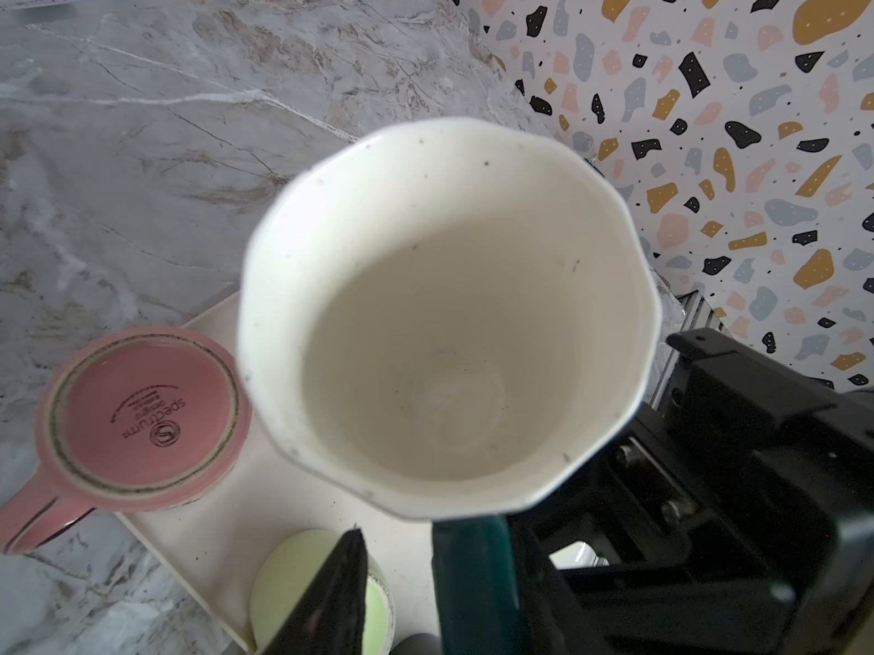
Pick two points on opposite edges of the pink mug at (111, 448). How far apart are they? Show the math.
True size: about 7.4 cm
Edge pixels: (81, 352), (131, 512)
Apparent size = sqrt((131 - 81)^2 + (512 - 352)^2) = 168 px
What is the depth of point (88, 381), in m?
0.17
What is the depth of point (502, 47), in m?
0.68
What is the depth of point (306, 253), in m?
0.09
